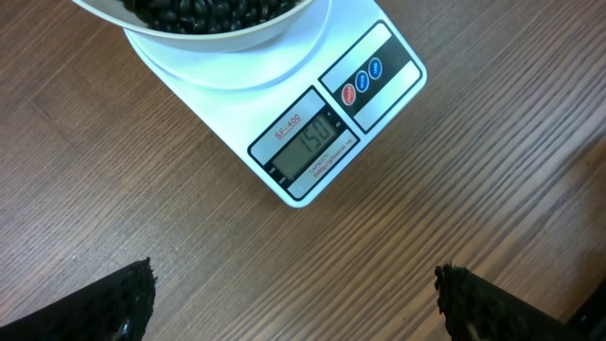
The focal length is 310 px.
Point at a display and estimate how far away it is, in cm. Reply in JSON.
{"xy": [314, 137], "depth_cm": 22.7}
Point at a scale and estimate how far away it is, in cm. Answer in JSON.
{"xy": [297, 98], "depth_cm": 22.1}
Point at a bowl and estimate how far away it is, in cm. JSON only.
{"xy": [228, 42], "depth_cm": 14.2}
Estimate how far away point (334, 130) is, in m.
0.230
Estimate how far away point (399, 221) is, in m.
0.260
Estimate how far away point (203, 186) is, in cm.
23.6
